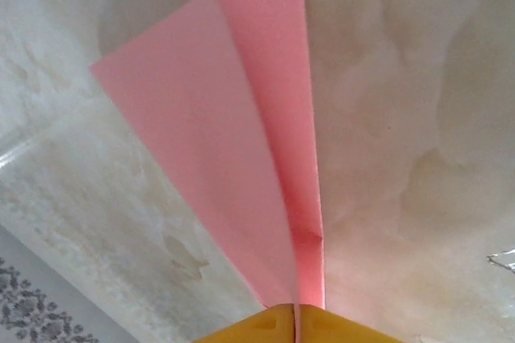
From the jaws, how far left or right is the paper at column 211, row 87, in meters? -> Left: 0.019 meters
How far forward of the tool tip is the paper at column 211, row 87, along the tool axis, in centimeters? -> 2.3 centimeters
